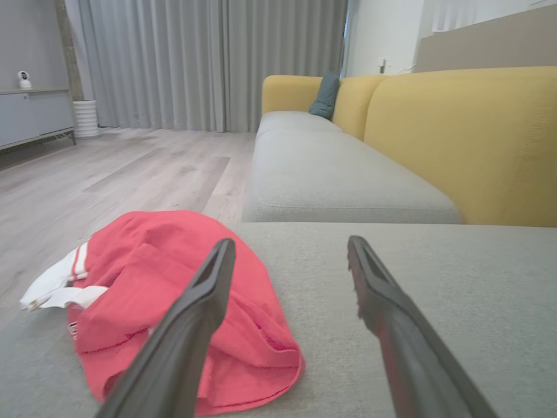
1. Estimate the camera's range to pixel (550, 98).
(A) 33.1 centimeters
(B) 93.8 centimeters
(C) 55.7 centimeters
(C) 55.7 centimeters
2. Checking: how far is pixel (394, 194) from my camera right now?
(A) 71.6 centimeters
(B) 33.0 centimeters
(A) 71.6 centimeters
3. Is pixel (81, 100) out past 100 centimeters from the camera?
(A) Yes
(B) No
(A) Yes
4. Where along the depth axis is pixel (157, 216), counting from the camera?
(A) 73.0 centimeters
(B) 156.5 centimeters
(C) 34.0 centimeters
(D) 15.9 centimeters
(C) 34.0 centimeters
